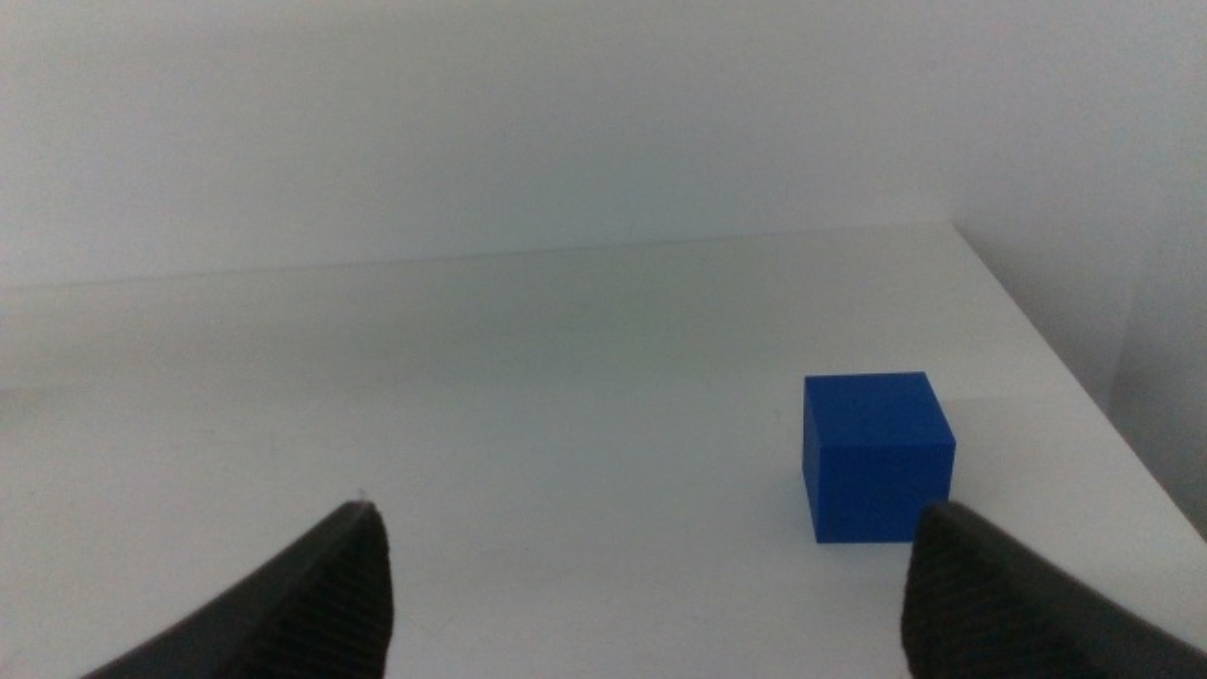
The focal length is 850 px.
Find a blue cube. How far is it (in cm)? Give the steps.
Position in the image: (877, 459)
Edge pixels: (875, 373), (882, 539)
Span in pixels = sqrt((882 - 875)^2 + (539 - 373)^2) = 166 px
True span: about 6.8 cm
Distance from the camera = focal length * true span / span in pixels = 850 * 6.8 / 166 = 34.8 cm
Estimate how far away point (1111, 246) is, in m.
0.63
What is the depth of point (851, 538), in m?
0.35
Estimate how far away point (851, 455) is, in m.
0.33
